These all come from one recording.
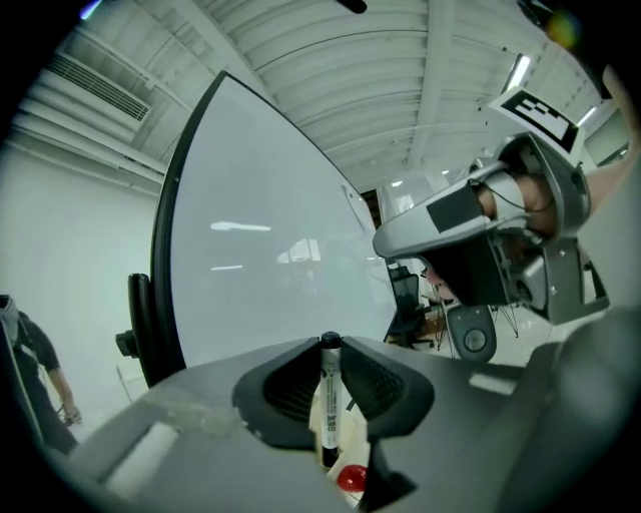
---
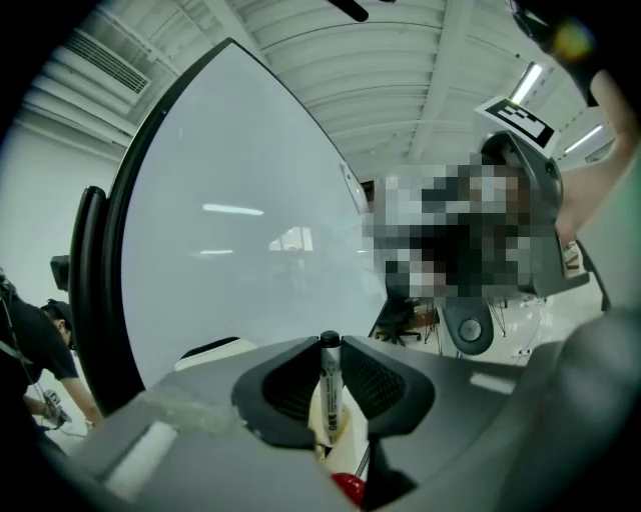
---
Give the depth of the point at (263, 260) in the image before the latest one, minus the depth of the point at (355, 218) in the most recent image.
-454 mm

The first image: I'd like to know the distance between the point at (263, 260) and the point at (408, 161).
2867 mm

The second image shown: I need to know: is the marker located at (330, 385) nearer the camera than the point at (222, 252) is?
yep

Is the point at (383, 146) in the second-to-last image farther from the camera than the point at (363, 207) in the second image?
yep

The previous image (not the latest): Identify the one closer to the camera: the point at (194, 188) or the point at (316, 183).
the point at (194, 188)

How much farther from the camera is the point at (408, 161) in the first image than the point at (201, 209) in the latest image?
1938 mm

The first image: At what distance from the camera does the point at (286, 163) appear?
355 mm

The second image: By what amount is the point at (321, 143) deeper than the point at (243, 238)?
363 mm

